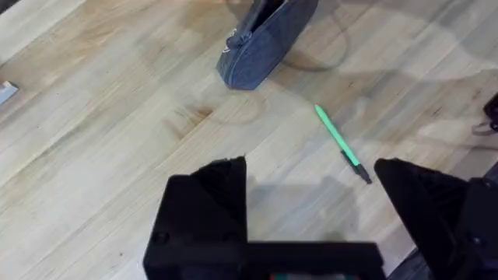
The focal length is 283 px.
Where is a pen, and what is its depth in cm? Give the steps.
Pixel: (341, 144)
Edge pixels: (314, 105), (368, 182)
Span in the image = √((368 − 314)² + (182 − 105)²) = 94 px
Physical span ≈ 14.4 cm
Depth = focal length × physical span / span in the image = 283 × 14.4 / 94 = 43.4 cm
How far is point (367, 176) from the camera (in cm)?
42.9
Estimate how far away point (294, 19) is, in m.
0.415
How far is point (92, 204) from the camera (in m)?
0.441
